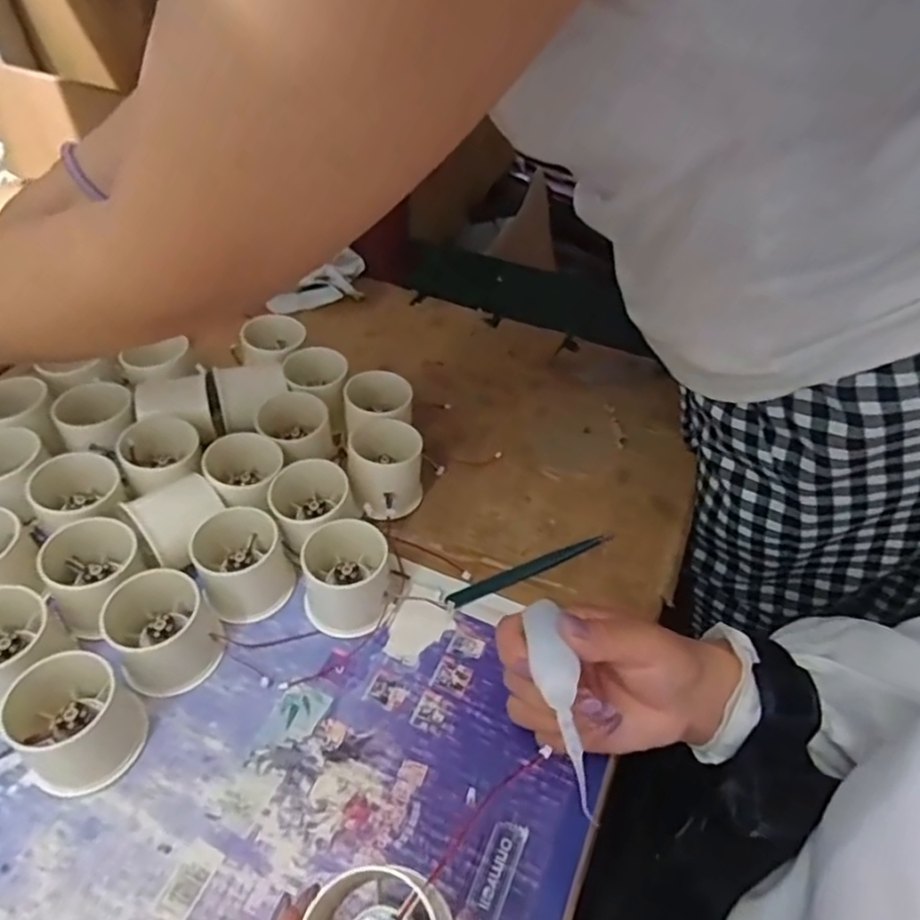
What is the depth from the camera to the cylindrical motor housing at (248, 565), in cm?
41.0
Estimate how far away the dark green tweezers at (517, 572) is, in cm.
43.6
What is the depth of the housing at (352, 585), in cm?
41.0
